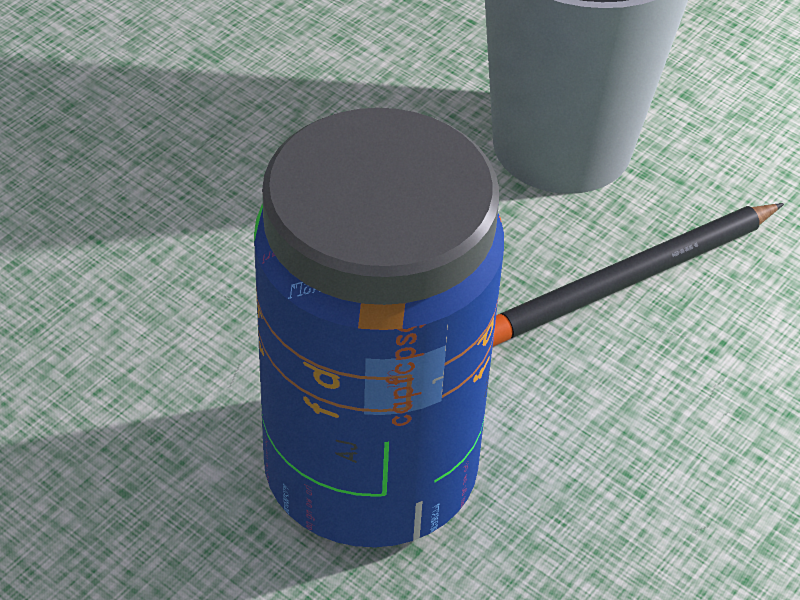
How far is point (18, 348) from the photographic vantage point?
59.1 cm

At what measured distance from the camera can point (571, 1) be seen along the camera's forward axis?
0.57 meters

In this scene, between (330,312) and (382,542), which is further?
(382,542)

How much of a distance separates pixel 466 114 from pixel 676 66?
9.2 cm

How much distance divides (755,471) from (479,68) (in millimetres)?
215

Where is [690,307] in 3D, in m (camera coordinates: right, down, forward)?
(0.104, 0.003, 0.614)

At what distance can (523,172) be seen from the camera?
0.65 metres

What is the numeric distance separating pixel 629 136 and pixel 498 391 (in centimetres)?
11.6

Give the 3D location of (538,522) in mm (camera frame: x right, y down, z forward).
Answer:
(44, 71, 551)

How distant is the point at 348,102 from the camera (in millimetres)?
679

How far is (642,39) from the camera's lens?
58.6 cm

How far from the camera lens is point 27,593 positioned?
52.7cm

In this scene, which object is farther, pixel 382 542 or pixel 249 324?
pixel 249 324

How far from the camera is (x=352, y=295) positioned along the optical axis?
451 millimetres

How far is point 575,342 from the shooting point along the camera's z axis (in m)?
0.60

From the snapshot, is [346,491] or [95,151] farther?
[95,151]

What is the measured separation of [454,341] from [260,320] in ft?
0.19
